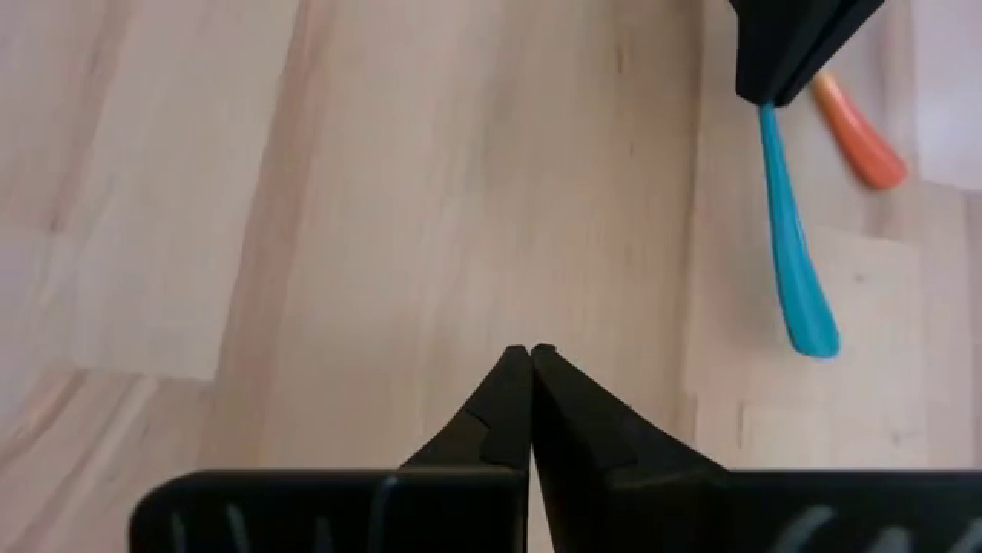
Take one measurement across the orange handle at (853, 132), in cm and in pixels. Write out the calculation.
Physical span ≈ 1.4 cm
Edge pixels: (837, 146), (867, 122)
Span in the image = √((867 − 837)² + (146 − 122)²) = 38 px
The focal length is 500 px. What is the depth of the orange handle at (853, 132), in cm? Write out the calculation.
Depth = focal length × physical span ÷ span in the image = 500 × 1.4 ÷ 38 = 18.4 cm
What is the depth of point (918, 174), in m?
0.189
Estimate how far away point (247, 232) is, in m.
0.143
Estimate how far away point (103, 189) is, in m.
0.138
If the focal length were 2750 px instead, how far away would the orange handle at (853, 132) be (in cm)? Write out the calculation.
Depth = focal length × physical span ÷ span in the image = 2750 × 1.4 ÷ 38 = 101.3 cm
